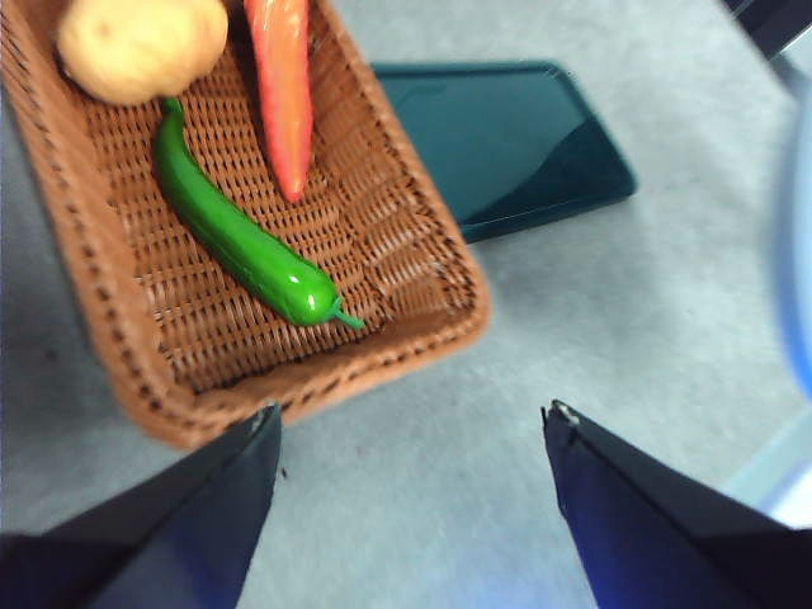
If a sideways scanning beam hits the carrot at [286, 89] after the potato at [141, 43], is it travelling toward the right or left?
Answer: Right
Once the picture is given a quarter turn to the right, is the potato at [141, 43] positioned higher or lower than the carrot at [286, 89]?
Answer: Higher
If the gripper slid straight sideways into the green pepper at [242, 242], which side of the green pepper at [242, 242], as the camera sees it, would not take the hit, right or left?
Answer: Left
